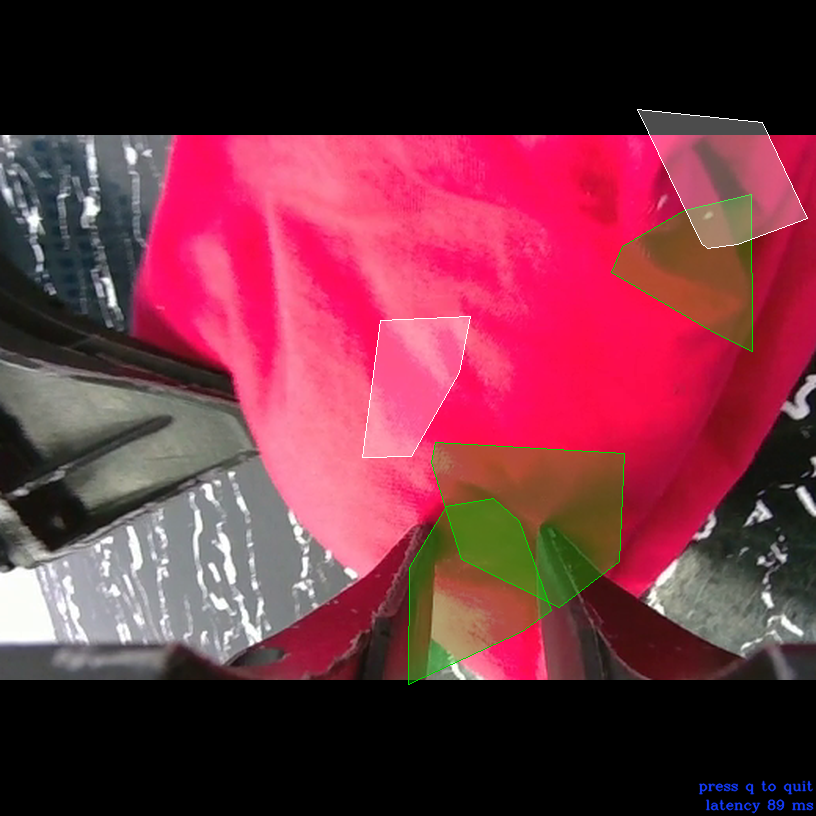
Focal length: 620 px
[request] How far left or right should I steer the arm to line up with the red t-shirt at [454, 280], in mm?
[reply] left: 5 millimetres
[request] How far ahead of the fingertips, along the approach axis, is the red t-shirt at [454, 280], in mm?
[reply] 24 millimetres
